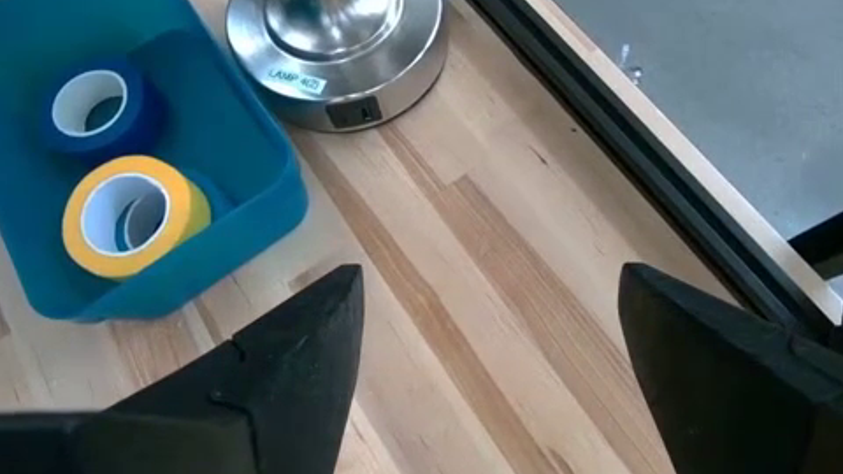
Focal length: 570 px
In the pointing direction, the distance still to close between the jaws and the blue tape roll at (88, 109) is 24 cm.
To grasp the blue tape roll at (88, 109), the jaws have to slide left.
